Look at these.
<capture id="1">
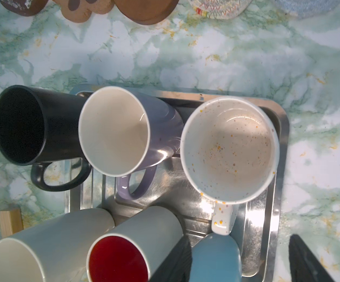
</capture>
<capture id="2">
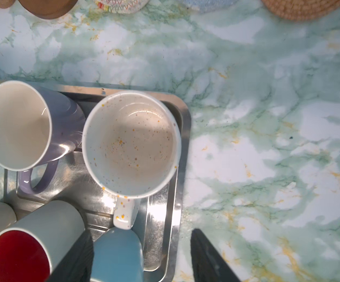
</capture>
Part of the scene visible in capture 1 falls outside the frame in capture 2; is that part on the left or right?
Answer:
left
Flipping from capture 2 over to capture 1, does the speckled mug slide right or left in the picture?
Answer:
right
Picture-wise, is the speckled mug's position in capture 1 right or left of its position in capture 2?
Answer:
right
